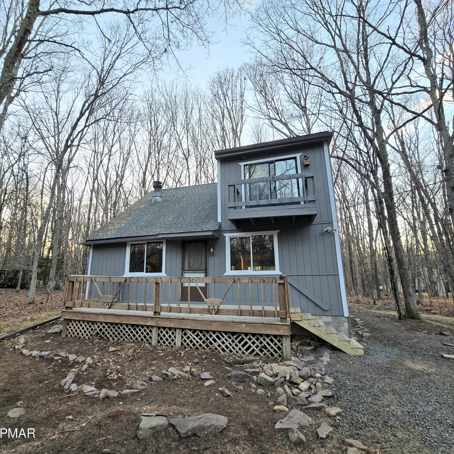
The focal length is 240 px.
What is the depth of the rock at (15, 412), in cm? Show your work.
Endpoints: (7, 414), (25, 411)
Actual size ≈ 23.4 cm
Apparent size = √((25 − 7)² + (414 − 411)²) = 18 px
Distance from the camera = focal length × actual size / apparent size = 240 × 23.4 / 18 = 312.0 cm
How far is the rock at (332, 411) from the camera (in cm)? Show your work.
Endpoints: (324, 411), (342, 411)
Actual size ≈ 21.7 cm
Apparent size = 342 − 324 = 18 px
Distance from the camera = focal length × actual size / apparent size = 240 × 21.7 / 18 = 289.3 cm
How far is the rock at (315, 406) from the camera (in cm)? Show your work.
Endpoints: (303, 407), (327, 405)
Actual size ≈ 31.2 cm
Apparent size = √((327 − 303)² + (407 − 405)²) = 24 px
Distance from the camera = focal length × actual size / apparent size = 240 × 31.2 / 24 = 312.0 cm
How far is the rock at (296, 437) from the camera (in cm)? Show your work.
Endpoints: (288, 436), (305, 436)
Actual size ≈ 17.7 cm
Apparent size = 305 − 288 = 17 px
Distance from the camera = focal length × actual size / apparent size = 240 × 17.7 / 17 = 249.9 cm
